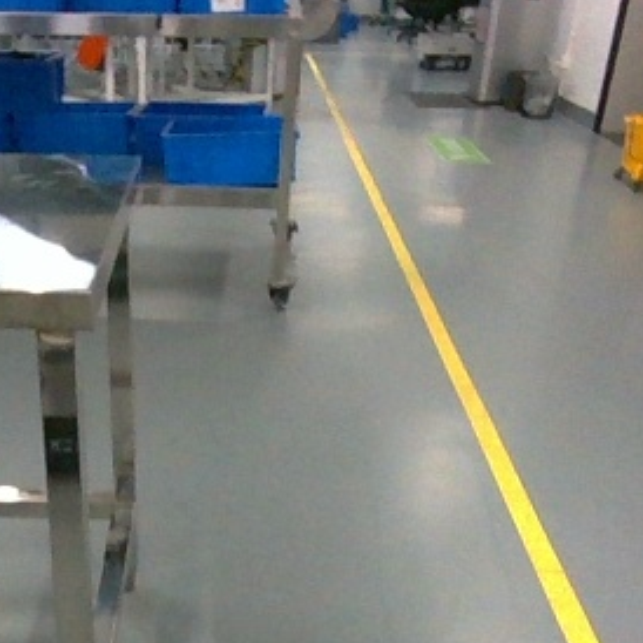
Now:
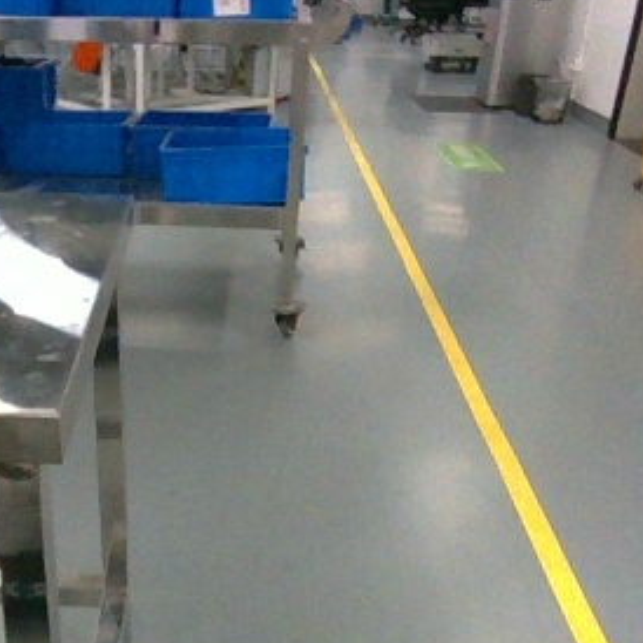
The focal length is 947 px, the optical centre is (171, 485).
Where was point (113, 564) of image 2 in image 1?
[123, 481]
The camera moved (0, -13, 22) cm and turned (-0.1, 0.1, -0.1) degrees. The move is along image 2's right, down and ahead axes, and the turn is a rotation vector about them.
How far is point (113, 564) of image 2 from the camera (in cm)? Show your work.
Same point in image 1: (123, 481)
Lens distortion: small
Without the rotation = (123, 481) rotated by (0.1, -0.1, 0.1) degrees = (121, 479)
Shift in y = 479 - 564 = -85 px
Pixels from centre = 479 - 485 = -6 px
Depth = (focal length * move down - pixels from centre * move ahead) / shift = (947 * (-13) - (-6) * 22) / (-85) = (-12311 - (-132)) / (-85) = -12179 / (-85) = 143.3 cm
